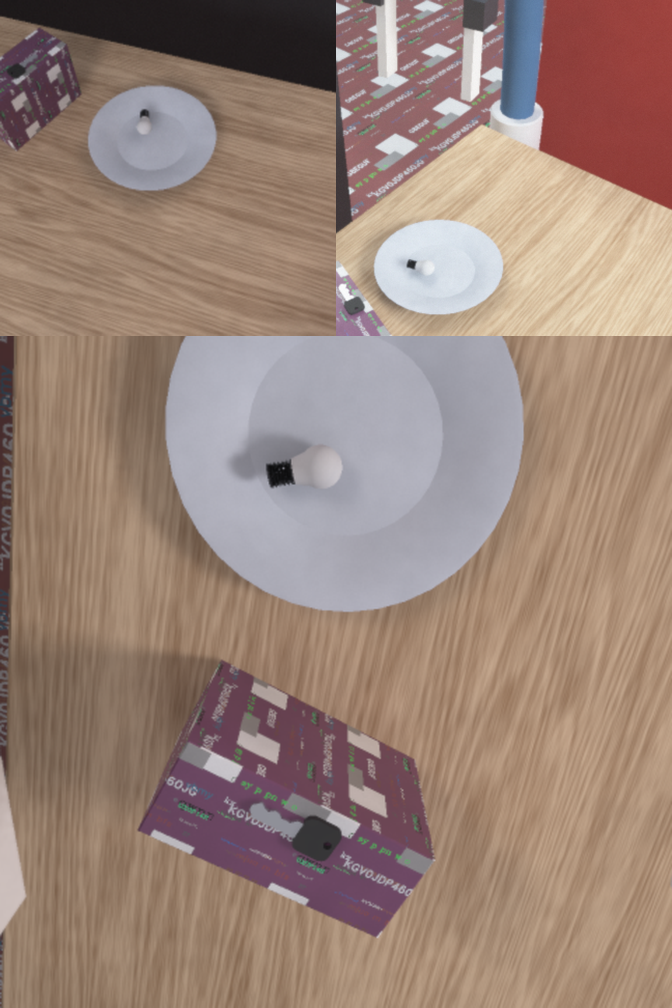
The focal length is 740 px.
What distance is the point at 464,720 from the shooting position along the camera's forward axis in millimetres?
411

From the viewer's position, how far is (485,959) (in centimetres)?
47.4

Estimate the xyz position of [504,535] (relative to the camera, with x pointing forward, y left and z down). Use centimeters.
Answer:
(37.3, -8.5, -6.9)

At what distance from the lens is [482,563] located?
1.242 ft

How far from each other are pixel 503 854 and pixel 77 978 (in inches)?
11.03

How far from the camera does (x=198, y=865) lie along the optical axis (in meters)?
0.447

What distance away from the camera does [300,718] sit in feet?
1.265

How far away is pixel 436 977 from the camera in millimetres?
480

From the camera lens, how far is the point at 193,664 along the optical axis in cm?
40.0

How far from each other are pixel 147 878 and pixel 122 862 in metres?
0.018

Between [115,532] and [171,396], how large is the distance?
0.075m

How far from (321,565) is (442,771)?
0.140 meters

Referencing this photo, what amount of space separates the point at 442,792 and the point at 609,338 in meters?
0.251

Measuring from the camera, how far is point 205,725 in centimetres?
32.8

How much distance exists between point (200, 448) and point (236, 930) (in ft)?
0.949

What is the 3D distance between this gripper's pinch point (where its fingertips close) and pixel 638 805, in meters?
0.388

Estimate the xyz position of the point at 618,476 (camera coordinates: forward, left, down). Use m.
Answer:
(0.362, -0.140, -0.097)

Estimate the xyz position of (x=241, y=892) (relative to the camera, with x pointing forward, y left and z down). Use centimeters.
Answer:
(45.5, 5.7, 13.4)

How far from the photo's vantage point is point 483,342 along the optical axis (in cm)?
32.7
